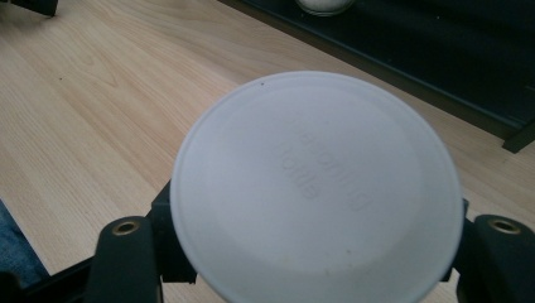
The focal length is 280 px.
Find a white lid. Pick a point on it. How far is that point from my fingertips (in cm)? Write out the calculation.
Where the fingertips would meet: at (289, 168), depth ≈ 11.2 cm
White lid: at (316, 190), depth ≈ 7.0 cm
Ahead = object depth - fingertip depth = 7.0 - 11.2 = -4.2 cm
Right of the fingertips ≈ 0.4 cm
Down from the fingertips ≈ 0.3 cm
Total distance = √(ahead² + right² + down²) = √((-4.2)² + 0.4² + 0.3²) = 4.2 cm
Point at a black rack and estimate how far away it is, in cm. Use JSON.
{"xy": [443, 57], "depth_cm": 24.2}
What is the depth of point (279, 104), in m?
0.08
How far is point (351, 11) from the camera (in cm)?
28.5
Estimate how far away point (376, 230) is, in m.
0.07
